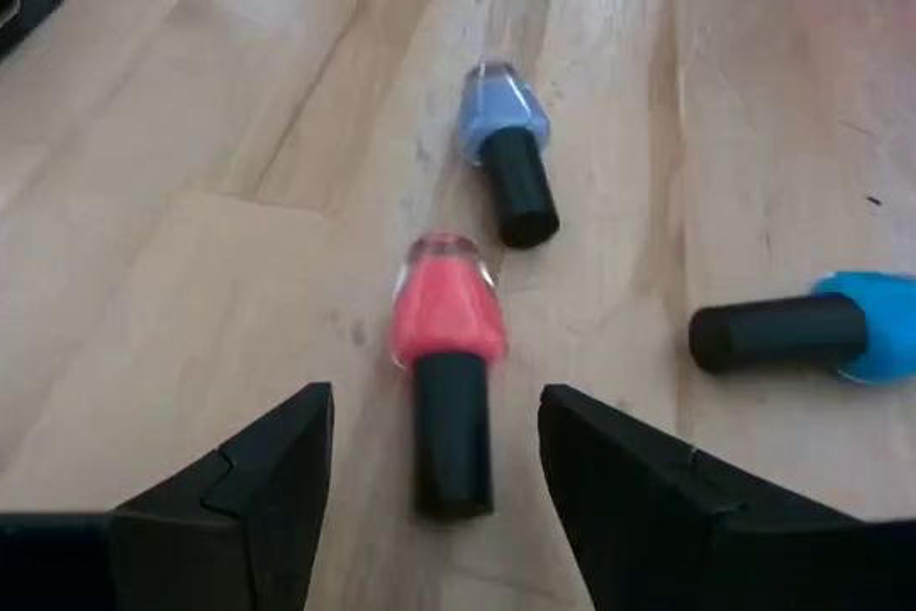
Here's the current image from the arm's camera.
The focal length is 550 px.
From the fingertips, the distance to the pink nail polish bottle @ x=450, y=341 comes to 1.4 cm.
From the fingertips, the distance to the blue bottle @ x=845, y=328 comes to 9.1 cm.
